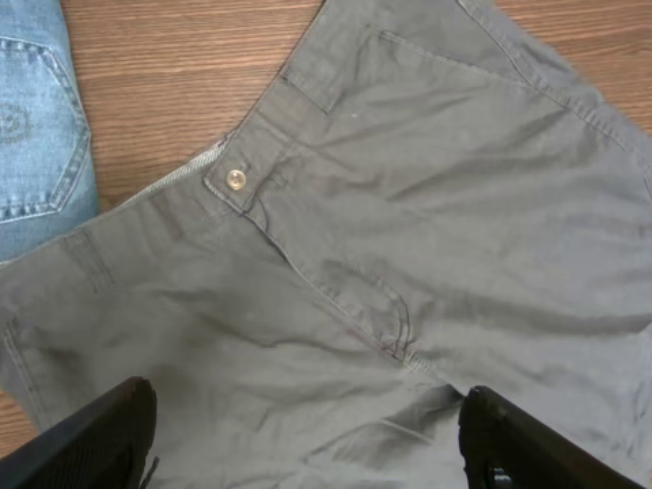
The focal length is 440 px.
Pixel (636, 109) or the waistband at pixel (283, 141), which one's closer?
The waistband at pixel (283, 141), by the look of it.
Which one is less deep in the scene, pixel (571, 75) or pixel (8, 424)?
That's pixel (8, 424).
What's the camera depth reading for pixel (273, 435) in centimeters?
The camera is 35.8 centimeters from pixel (273, 435).
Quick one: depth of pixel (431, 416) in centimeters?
Looks like 38.7 centimeters.
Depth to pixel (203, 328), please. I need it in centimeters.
Looks like 34.3 centimeters.
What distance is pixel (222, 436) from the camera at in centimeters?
34.9 centimeters.
